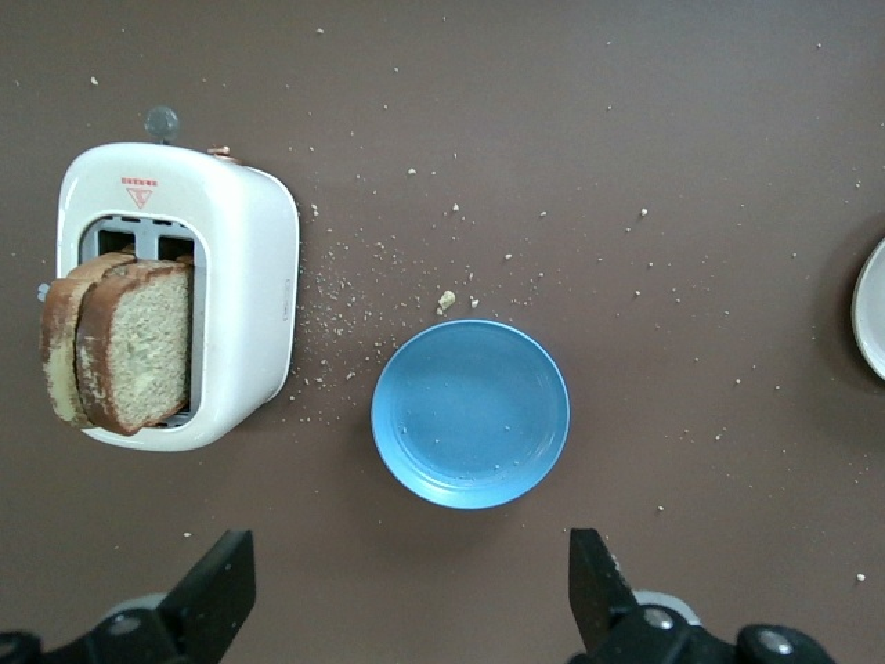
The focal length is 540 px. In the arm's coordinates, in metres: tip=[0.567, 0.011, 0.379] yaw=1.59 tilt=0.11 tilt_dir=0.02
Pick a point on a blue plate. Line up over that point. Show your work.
Blue plate: pixel (472, 397)
Where the gripper would land: (436, 328)
Offset right in the picture ≈ 0.036 m
Offset up in the picture ≈ -0.076 m
Picture right, in the arm's axes = (cos(yaw), sin(yaw)) = (cos(1.59), sin(1.59)) = (-0.019, 1.000)
Picture up, in the arm's axes = (-sin(yaw), cos(yaw)) = (-1.000, -0.019)
Move = offset right × picture right + offset up × picture up = 0.036 × (-0.019, 1.000) + (-0.076) × (-1.000, -0.019) = (0.075, 0.037) m
New position = tip + move = (0.567, 0.011) + (0.075, 0.037) = (0.642, 0.048) m
Length of the move = √(0.075² + 0.037²) = 0.084 m
Lined up to begin with (within 0.02 m)? 0.084 ≥ 0.02, so no
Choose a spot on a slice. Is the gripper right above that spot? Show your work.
Slice: pixel (133, 332)
Where the gripper would land: (436, 328)
Offset right in the picture ≈ -0.183 m
Offset up in the picture ≈ 0.035 m
Picture right, in the arm's axes = (cos(yaw), sin(yaw)) = (cos(1.59), sin(1.59)) = (-0.019, 1.000)
Picture up, in the arm's axes = (-sin(yaw), cos(yaw)) = (-1.000, -0.019)
Move = offset right × picture right + offset up × picture up = -0.183 × (-0.019, 1.000) + 0.035 × (-1.000, -0.019) = (-0.032, -0.184) m
New position = tip + move = (0.567, 0.011) + (-0.032, -0.184) = (0.535, -0.173) m
Length of the move = √((-0.032)² + (-0.184)²) = 0.187 m
Lined up (within 0.02 m)? 0.187 ≥ 0.02, so no
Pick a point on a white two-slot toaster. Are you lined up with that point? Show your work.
White two-slot toaster: pixel (170, 201)
Where the gripper would land: (436, 328)
Offset right in the picture ≈ -0.176 m
Offset up in the picture ≈ 0.116 m
Picture right, in the arm's axes = (cos(yaw), sin(yaw)) = (cos(1.59), sin(1.59)) = (-0.019, 1.000)
Picture up, in the arm's axes = (-sin(yaw), cos(yaw)) = (-1.000, -0.019)
Move = offset right × picture right + offset up × picture up = -0.176 × (-0.019, 1.000) + 0.116 × (-1.000, -0.019) = (-0.113, -0.178) m
New position = tip + move = (0.567, 0.011) + (-0.113, -0.178) = (0.454, -0.167) m
Length of the move = √((-0.113)² + (-0.178)²) = 0.211 m
Lined up (within 0.02 m)? 0.211 ≥ 0.02, so no
